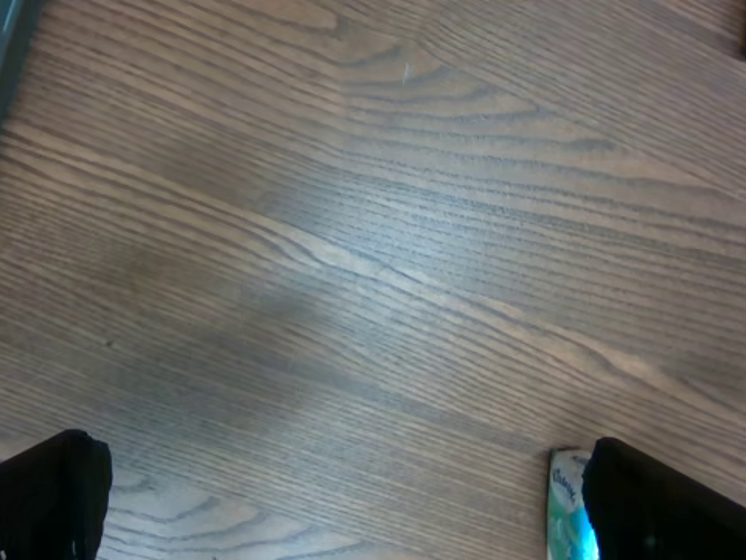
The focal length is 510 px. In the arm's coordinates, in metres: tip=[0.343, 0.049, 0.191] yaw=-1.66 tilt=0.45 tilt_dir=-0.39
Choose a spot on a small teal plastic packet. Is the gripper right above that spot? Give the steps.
Small teal plastic packet: at (569, 529)
Where the gripper would land: (292, 330)
Error right in the picture ~ 0.160 m
Error up in the picture ~ -0.115 m
Picture right, in the arm's axes = (cos(yaw), sin(yaw)) = (cos(-1.66), sin(-1.66)) = (-0.089, -0.996)
Picture up, in the arm's axes = (-sin(yaw), cos(yaw)) = (0.996, -0.089)
Move = error right * picture right + error up * picture up = 0.160 * (-0.089, -0.996) + (-0.115) * (0.996, -0.089) = (-0.129, -0.149) m
Target = tip + move = (0.343, 0.049) + (-0.129, -0.149) = (0.214, -0.100) m
Distance to move = sqrt((-0.129)**2 + (-0.149)**2) = 0.197 m
Lined up (within 0.02 m)? 0.197 >= 0.02, so no
